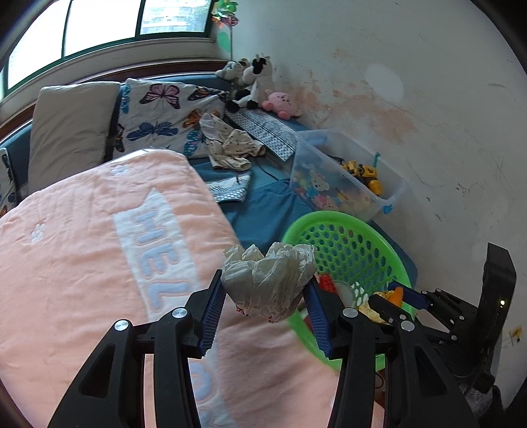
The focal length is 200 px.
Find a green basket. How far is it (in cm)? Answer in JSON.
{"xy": [350, 252], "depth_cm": 38.7}
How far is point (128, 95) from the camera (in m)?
0.668
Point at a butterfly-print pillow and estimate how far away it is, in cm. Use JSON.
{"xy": [160, 115], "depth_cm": 79.0}
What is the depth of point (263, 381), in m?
0.163
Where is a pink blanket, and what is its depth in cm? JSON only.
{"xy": [127, 236], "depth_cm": 24.0}
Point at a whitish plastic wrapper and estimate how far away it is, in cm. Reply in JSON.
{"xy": [266, 285], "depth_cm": 10.3}
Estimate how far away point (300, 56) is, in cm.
79.9
